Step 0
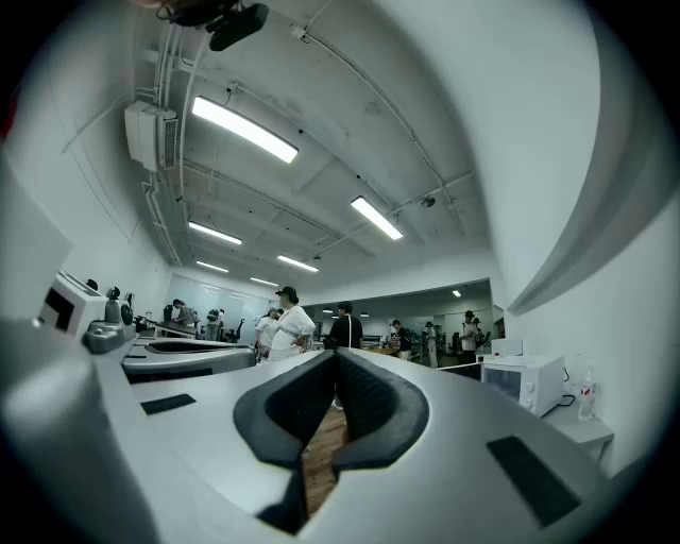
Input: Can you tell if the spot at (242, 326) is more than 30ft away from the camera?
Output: No
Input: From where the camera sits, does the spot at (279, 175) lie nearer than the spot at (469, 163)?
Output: No
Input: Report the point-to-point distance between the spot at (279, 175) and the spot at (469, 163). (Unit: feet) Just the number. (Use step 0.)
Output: 9.0
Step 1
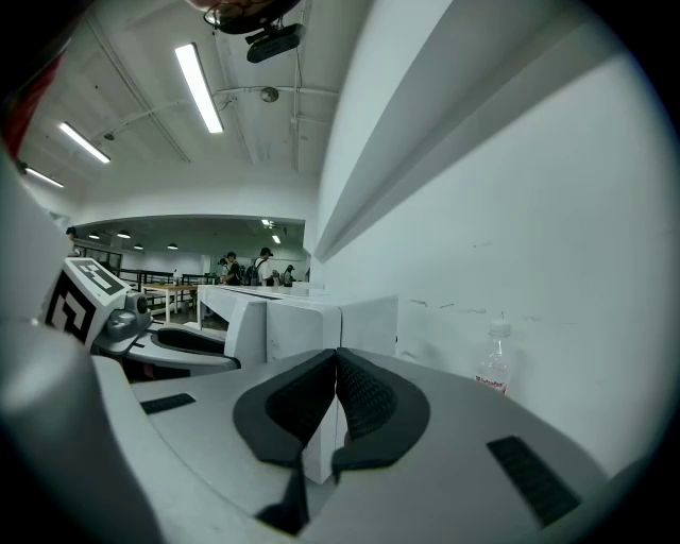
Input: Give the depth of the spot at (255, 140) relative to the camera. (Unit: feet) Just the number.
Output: 6.6
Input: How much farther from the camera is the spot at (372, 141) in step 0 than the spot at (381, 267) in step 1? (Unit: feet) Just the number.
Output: 3.2
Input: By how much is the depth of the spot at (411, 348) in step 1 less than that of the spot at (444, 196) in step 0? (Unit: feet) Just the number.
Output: 5.6
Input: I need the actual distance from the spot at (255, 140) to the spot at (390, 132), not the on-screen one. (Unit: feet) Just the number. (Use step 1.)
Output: 9.0
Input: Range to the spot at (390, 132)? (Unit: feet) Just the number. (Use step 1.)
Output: 1.3
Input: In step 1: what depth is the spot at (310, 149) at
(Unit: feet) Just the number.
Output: 7.1
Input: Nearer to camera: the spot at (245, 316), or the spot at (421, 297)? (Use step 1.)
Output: spot at (245, 316)
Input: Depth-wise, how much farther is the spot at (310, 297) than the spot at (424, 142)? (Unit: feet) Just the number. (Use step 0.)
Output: 16.3
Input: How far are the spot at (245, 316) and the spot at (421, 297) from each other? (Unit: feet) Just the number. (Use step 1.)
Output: 1.4
